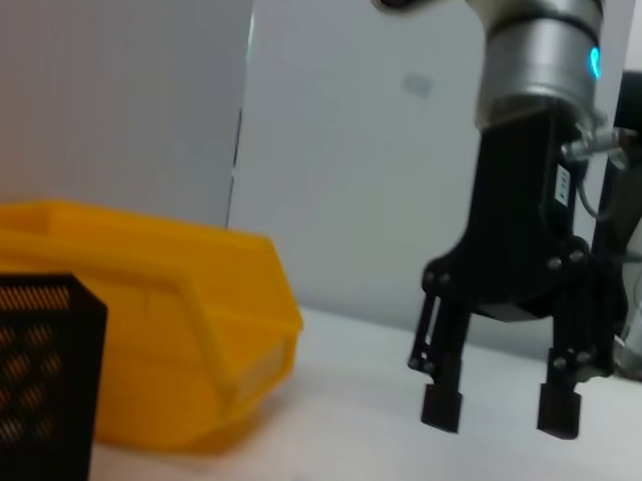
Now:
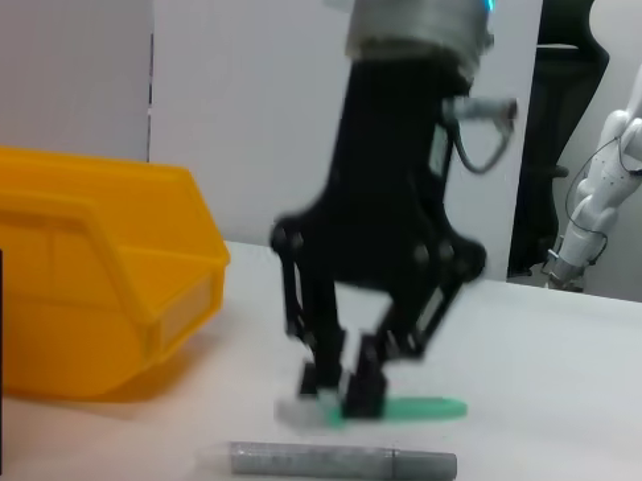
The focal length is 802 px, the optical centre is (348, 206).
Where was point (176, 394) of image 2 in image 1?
[245, 452]
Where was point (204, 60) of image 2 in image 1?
[287, 134]
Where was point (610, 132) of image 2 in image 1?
out of view
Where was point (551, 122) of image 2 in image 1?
[621, 208]
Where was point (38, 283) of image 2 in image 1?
[131, 336]
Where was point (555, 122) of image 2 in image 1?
[625, 208]
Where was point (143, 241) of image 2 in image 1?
[223, 303]
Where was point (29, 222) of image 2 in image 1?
[128, 280]
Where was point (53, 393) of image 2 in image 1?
[133, 441]
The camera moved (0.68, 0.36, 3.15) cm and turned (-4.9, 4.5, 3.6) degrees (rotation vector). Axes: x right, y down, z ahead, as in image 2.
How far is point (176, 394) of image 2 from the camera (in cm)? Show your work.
Same point in image 1: (245, 452)
Lens distortion: small
With the camera's turn undone = (245, 452) rotated by (4.9, -4.5, -3.6) degrees = (197, 389)
Shift in x = 197 - 176 = 21 px
Pixels from centre = 197 - 348 = -151 px
Depth = (focal length * move right - pixels from centre * move ahead) / shift = (802 * 0.68 - (-151) * 3.15) / 21 = (545.36 - (-475.65)) / 21 = 1021.01 / 21 = 48.6 cm
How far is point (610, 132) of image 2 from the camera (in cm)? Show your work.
Same point in image 1: out of view, so can't triangulate
Estimated depth: about 205.0 cm
